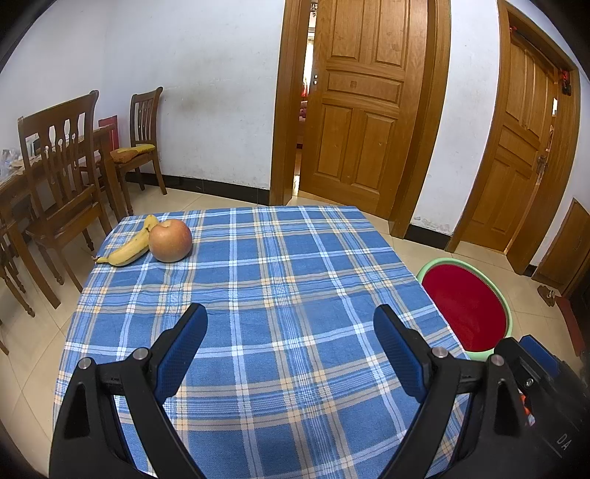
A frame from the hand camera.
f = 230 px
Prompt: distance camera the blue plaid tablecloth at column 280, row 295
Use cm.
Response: 30.4

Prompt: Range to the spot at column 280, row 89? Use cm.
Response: 112.5

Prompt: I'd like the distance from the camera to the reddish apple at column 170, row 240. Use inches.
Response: 11.8

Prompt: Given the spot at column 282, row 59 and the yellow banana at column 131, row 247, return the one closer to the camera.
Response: yellow banana at column 131, row 247

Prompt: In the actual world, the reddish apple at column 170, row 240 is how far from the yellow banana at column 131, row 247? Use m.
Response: 0.087

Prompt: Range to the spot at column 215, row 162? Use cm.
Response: 155.2

